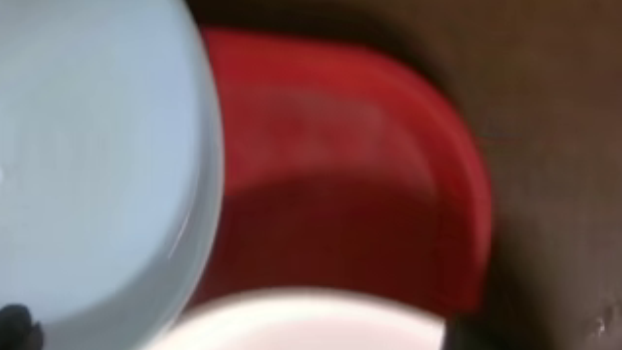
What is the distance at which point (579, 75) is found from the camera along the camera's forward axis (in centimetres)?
19.5

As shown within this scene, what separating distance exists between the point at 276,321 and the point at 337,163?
53 millimetres

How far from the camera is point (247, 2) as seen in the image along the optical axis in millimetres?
200

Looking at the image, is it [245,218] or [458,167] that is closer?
[458,167]

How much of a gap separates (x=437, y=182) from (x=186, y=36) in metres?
0.088

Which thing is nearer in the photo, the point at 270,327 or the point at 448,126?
the point at 448,126

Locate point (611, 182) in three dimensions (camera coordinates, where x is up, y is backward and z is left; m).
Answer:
(-0.002, -0.201, -0.088)

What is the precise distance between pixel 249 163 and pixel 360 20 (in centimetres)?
5.8

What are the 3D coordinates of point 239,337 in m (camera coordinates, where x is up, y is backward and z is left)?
(-0.051, -0.207, 0.023)

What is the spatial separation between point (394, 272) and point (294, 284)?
3.3 centimetres

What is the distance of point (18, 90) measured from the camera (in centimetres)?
20.3

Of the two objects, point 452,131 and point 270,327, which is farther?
point 270,327

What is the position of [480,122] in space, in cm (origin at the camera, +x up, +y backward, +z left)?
(1.7, -20.1, -5.1)

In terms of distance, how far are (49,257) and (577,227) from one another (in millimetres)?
173

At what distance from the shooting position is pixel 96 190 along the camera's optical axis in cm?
21.0

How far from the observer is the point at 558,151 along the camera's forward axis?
20.0 centimetres

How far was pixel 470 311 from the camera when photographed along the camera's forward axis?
19.8 cm

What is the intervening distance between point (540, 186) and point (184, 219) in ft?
0.362

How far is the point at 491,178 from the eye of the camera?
0.668ft

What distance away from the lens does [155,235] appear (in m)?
0.209

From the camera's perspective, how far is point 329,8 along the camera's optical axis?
198mm
